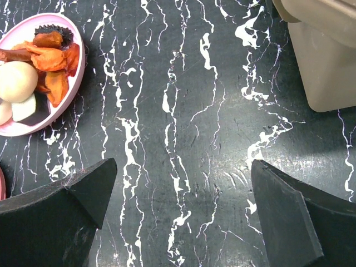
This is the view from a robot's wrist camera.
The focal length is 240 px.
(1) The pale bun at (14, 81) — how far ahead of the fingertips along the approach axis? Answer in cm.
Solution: Around 17.8 centimeters
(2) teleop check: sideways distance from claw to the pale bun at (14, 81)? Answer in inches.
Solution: 8.9 inches to the left
